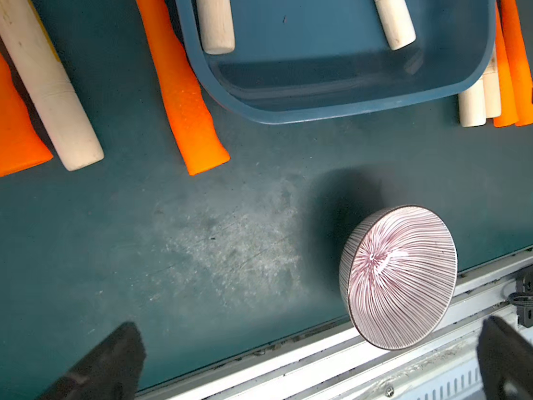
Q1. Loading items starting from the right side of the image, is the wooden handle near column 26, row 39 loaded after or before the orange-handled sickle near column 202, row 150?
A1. After.

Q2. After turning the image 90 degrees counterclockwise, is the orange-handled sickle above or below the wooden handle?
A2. Above.

